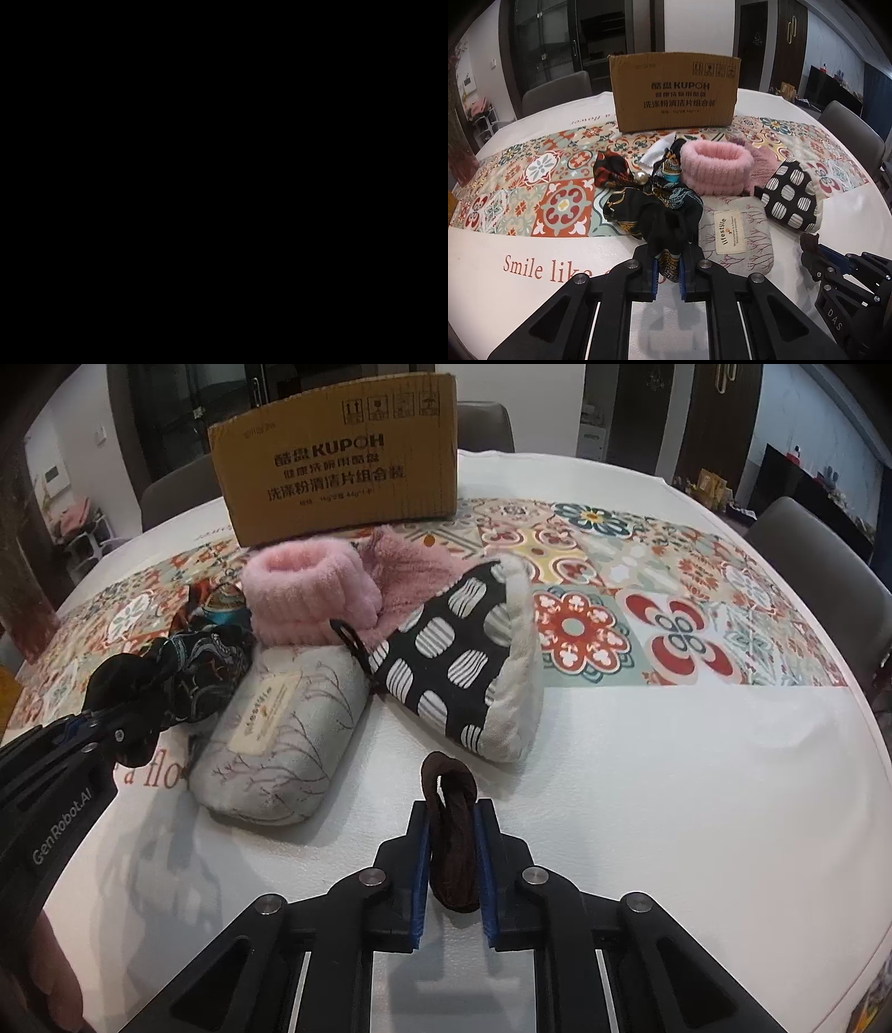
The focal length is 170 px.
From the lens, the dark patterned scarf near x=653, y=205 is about 15 centimeters away.
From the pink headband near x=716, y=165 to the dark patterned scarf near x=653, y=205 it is 8 centimeters.
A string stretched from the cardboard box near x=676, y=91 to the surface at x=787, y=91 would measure 255 centimeters.
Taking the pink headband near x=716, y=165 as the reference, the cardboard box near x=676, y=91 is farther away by 9 centimeters.
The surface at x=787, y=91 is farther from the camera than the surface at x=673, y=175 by 154 centimeters.
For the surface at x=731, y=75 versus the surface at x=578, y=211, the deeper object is the surface at x=731, y=75.
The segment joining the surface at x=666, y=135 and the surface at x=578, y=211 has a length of 20 centimeters.
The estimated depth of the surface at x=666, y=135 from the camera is 31 centimeters.
